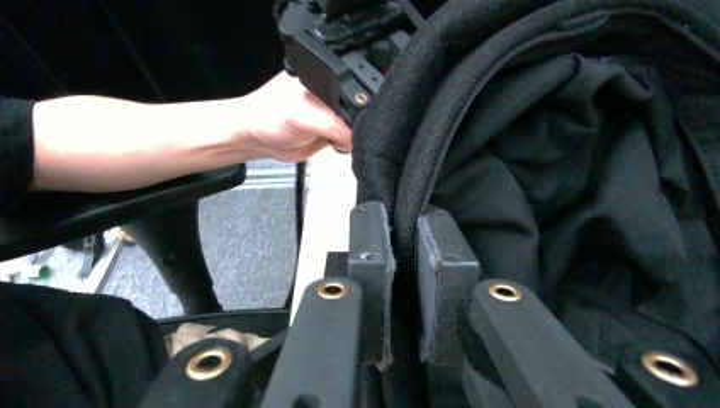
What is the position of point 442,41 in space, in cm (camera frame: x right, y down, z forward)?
(2.2, -4.3, 9.7)

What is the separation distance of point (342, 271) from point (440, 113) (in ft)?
0.158

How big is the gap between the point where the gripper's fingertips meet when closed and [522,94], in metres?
0.066

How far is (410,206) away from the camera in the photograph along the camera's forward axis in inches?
3.95

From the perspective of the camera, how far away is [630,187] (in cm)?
16.2

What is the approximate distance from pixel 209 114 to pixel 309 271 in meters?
0.160

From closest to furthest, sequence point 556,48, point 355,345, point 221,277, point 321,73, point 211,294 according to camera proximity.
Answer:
point 355,345 < point 556,48 < point 321,73 < point 211,294 < point 221,277

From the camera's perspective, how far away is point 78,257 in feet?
4.175

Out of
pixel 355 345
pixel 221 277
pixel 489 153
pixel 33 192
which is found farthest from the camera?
pixel 221 277

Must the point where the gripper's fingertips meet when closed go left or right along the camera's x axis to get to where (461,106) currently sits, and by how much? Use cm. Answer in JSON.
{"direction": "right", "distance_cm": 1.8}

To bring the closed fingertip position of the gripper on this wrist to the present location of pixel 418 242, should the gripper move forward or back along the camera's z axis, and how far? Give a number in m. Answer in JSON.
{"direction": "back", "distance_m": 0.019}

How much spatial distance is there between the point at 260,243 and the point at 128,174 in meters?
0.937

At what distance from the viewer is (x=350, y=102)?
0.180 metres

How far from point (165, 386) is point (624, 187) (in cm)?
18.5

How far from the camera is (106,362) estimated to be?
0.350 meters

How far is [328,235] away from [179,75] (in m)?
0.920

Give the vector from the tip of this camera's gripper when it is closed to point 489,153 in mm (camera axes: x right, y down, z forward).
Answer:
(45, -27, 40)

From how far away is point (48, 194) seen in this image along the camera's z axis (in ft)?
1.212

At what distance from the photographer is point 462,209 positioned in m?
0.154

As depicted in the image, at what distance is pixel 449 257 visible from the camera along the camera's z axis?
77 millimetres

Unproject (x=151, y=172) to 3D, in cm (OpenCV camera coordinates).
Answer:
(-19.4, -2.9, 34.4)

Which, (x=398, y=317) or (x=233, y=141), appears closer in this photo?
(x=398, y=317)

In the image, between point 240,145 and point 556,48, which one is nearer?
point 556,48

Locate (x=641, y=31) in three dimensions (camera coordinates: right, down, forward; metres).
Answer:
(0.100, -0.061, 0.131)

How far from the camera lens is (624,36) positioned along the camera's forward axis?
0.132 m

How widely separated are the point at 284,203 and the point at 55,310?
3.318 ft

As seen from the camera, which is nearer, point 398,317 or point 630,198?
point 398,317
